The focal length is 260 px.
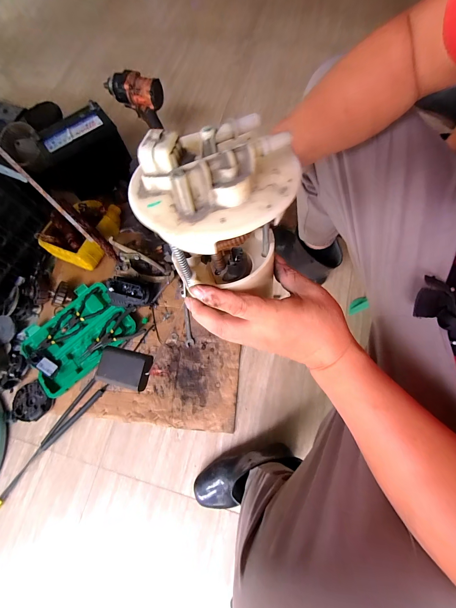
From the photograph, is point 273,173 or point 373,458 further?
point 373,458

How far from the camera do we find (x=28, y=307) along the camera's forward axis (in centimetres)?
80.8

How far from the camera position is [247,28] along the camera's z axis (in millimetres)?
1246

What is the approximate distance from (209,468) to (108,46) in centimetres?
175.2

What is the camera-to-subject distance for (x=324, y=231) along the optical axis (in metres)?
0.609

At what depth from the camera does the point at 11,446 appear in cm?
73.4

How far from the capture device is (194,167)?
0.485 feet

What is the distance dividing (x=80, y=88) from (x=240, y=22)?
2.760ft

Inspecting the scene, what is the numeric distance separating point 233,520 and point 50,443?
0.523 metres

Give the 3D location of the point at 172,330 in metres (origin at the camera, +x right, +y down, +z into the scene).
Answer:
(-0.167, 0.080, 0.773)

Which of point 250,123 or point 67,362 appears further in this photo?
point 67,362

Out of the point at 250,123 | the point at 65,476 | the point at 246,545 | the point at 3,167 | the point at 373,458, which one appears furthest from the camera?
the point at 65,476

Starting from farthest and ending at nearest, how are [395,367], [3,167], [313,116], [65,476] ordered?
[65,476] → [3,167] → [395,367] → [313,116]

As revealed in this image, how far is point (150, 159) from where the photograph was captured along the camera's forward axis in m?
0.167

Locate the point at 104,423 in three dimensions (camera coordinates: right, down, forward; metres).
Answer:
(-0.338, 0.329, 0.711)

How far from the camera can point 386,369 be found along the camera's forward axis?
338mm

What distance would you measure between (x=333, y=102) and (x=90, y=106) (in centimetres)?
85.7

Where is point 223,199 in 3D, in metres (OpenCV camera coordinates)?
(-0.003, -0.065, 0.162)

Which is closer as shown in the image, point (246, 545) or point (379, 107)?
point (246, 545)

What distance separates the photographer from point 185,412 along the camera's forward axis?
70.4 cm

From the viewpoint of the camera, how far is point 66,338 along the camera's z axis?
2.550 ft

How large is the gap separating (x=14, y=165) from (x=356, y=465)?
85.0cm

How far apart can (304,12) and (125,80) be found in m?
1.182
